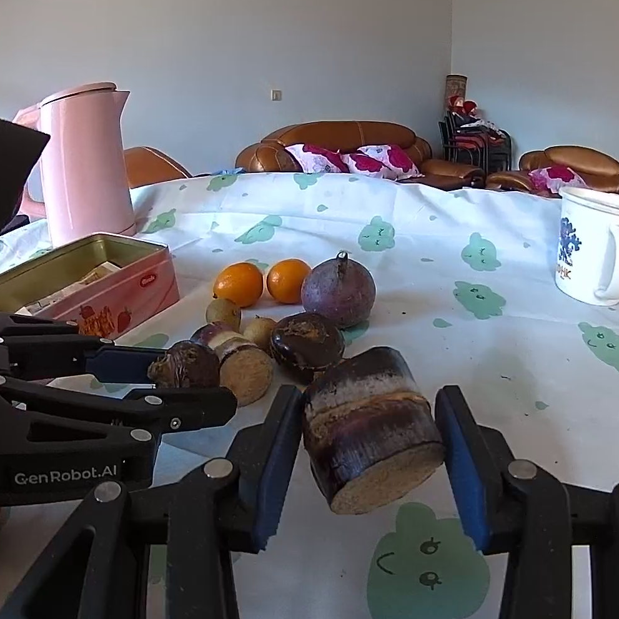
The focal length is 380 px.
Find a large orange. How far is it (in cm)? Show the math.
Position in the image: (284, 281)
Endpoints: (279, 302), (293, 258)
Size in the image = √((293 − 279)² + (302 − 258)²) = 46 px
True size ≈ 3.6 cm
Depth = focal length × true size / size in the image = 380 × 3.6 / 46 = 29.7 cm
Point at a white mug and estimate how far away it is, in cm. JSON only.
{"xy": [603, 228], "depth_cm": 28.4}
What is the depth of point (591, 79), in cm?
309.9
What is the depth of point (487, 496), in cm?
6.8
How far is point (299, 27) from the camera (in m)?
2.625
